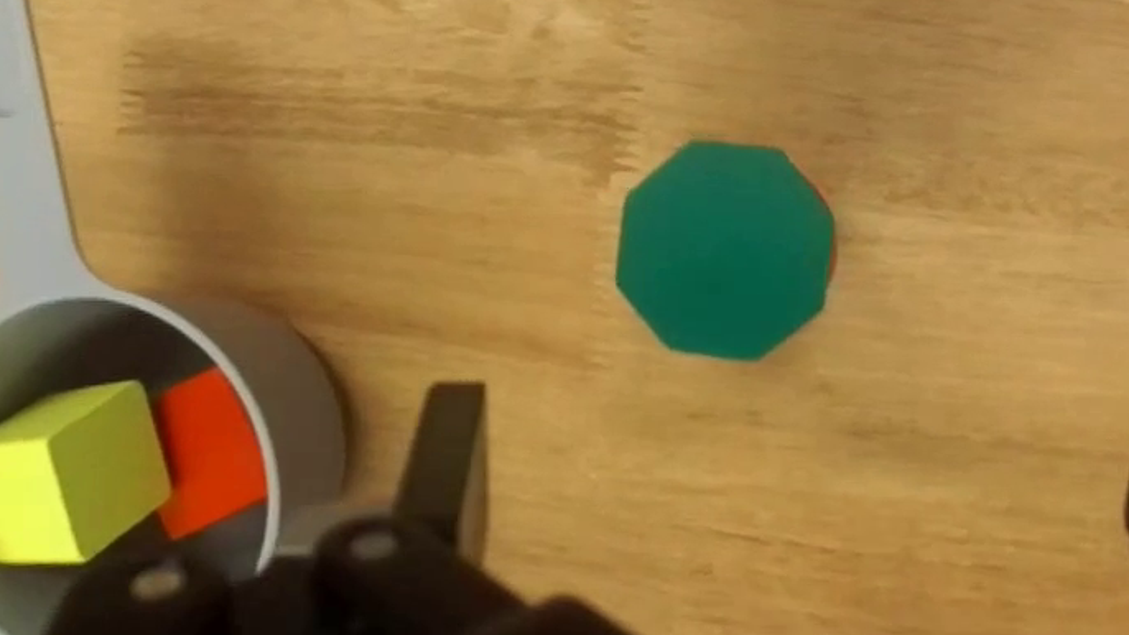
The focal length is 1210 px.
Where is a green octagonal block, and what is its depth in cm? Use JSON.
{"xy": [724, 254], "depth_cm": 20.8}
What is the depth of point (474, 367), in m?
0.304
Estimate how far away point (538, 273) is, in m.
0.299
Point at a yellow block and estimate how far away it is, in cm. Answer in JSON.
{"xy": [66, 479], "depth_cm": 25.9}
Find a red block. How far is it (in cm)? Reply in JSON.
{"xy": [214, 453], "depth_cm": 28.2}
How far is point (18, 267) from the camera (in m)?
0.258
